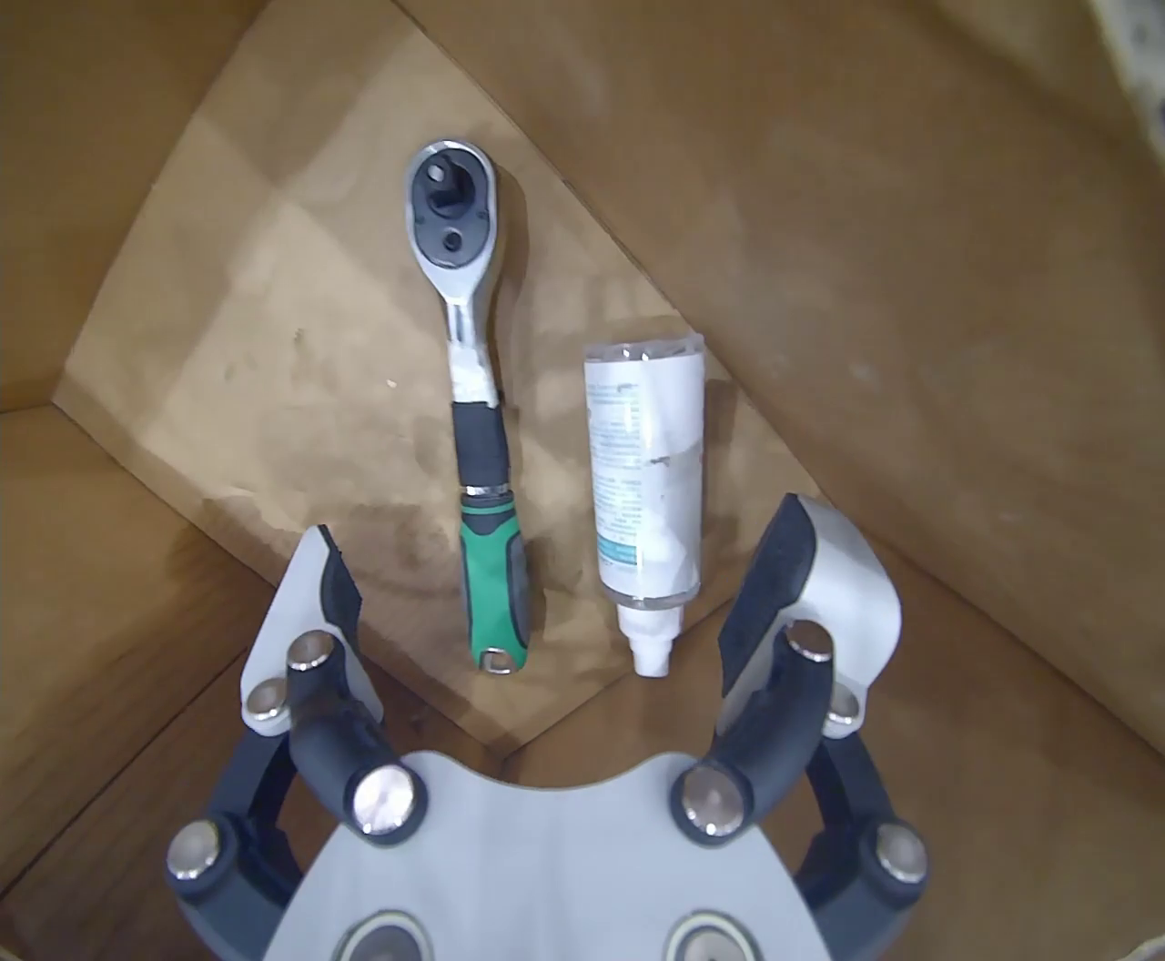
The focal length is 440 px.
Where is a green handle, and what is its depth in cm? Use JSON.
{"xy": [491, 549], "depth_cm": 19.2}
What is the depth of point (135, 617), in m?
0.169
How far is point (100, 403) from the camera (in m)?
0.191
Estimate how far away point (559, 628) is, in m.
0.236
